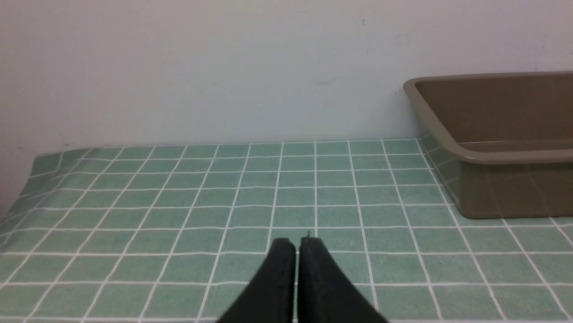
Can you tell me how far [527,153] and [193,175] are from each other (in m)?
0.379

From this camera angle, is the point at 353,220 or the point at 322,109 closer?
the point at 353,220

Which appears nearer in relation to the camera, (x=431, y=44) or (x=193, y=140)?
(x=431, y=44)

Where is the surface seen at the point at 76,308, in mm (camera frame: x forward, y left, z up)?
(343, 178, -120)

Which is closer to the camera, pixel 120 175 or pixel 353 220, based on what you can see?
pixel 353 220

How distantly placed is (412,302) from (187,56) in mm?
407

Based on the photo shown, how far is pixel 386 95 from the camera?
0.559 m

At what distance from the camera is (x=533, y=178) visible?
376mm

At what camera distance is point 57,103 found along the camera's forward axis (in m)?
0.580

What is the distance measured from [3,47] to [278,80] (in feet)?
1.214

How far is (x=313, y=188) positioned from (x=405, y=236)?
5.05 inches

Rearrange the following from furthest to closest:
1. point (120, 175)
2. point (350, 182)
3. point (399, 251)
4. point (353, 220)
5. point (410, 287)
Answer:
point (120, 175)
point (350, 182)
point (353, 220)
point (399, 251)
point (410, 287)

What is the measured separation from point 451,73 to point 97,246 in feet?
1.567

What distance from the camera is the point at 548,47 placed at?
0.521 meters

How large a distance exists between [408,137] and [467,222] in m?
0.207

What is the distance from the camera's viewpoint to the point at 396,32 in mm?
514

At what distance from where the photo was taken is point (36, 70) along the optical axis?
556mm

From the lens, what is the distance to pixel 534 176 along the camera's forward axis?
1.232ft

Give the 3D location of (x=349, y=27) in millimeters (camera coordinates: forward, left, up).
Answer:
(512, -77, 176)

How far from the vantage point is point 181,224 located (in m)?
0.441

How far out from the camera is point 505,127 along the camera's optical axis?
545mm

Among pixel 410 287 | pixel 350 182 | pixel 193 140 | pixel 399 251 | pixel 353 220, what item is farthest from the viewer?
pixel 193 140

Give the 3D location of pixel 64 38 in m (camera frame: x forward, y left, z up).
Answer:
(0.533, 0.294, 0.167)
